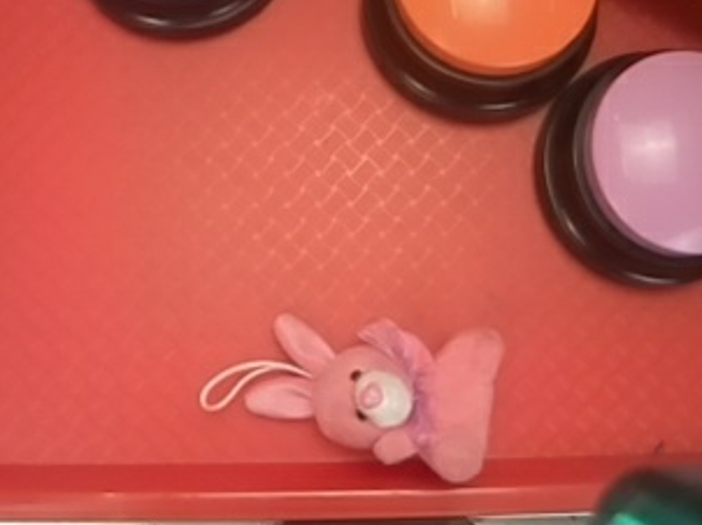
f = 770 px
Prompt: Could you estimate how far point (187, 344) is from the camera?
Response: Its depth is about 11.1 inches.

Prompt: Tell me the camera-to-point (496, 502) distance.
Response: It's about 10.5 inches away.

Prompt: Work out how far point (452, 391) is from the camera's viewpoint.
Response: 10.6 inches or so.

